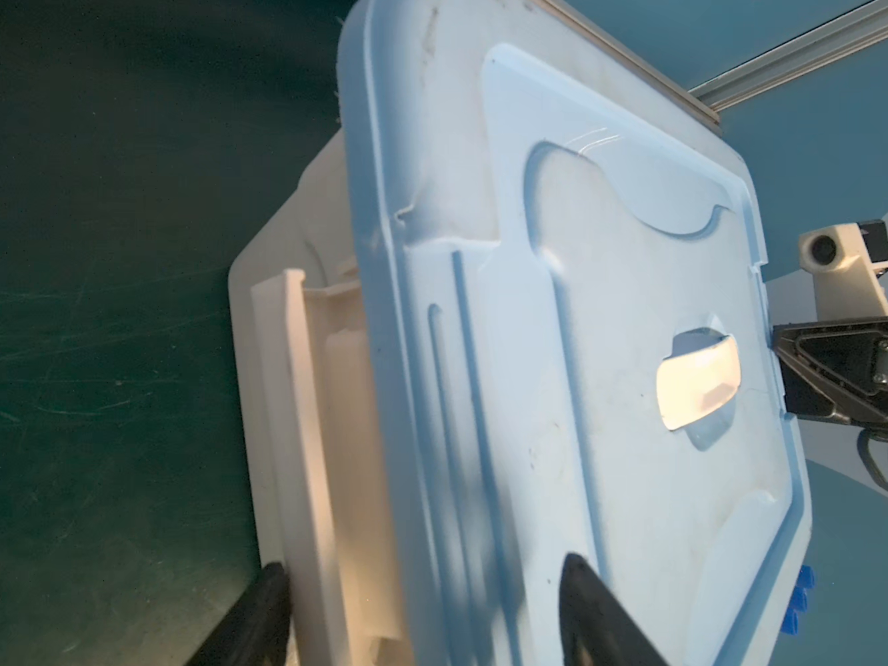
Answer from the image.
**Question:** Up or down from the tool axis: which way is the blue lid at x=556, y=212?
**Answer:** Shift up.

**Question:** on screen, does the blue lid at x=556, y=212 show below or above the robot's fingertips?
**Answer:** In the picture, the blue lid at x=556, y=212 is above the robot's fingertips.

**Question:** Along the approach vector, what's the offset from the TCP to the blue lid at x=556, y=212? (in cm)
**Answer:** The blue lid at x=556, y=212: 6.0 centimeters.

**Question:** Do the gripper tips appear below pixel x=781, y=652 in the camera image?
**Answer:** No.

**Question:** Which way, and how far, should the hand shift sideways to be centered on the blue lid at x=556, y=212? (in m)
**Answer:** My estimate is 0.038 meters right.

